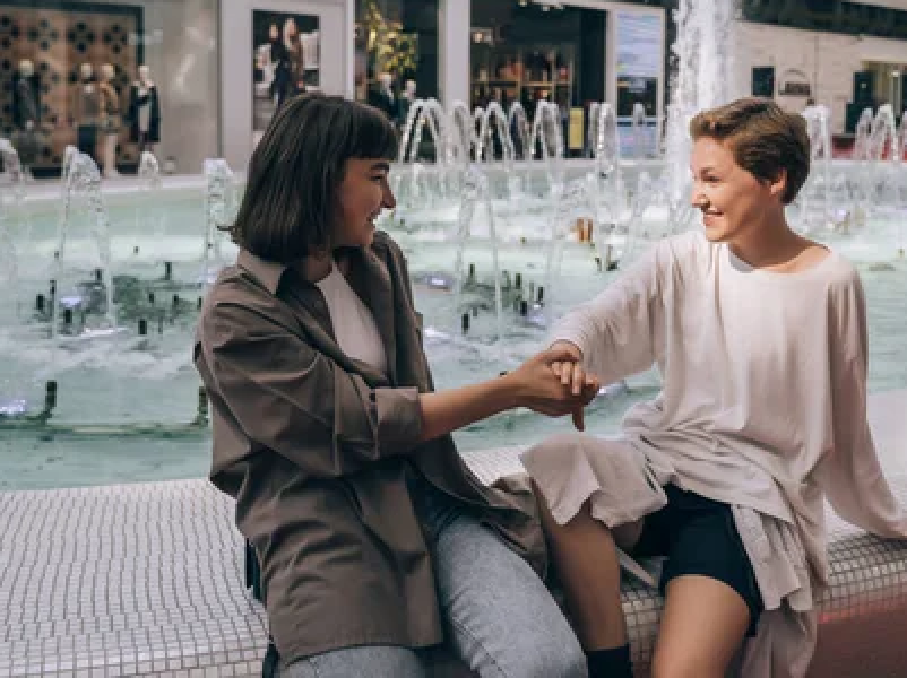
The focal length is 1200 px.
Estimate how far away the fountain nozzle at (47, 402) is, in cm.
482.8
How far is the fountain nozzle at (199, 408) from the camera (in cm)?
470.7
